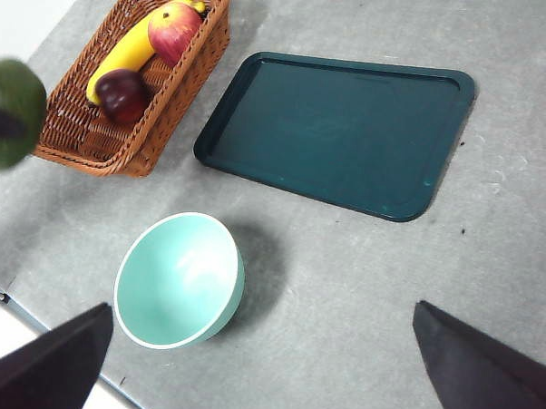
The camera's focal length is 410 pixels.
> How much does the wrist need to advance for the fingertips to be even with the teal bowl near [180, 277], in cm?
24.9 cm from the fingertips.
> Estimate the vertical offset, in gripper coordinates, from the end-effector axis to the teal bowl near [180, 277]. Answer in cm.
The gripper should go 12.9 cm down.
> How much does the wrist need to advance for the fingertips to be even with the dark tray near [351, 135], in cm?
30.3 cm from the fingertips.
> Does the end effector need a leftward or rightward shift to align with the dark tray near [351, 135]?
Looks like right.
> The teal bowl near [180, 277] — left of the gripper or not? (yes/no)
Yes.
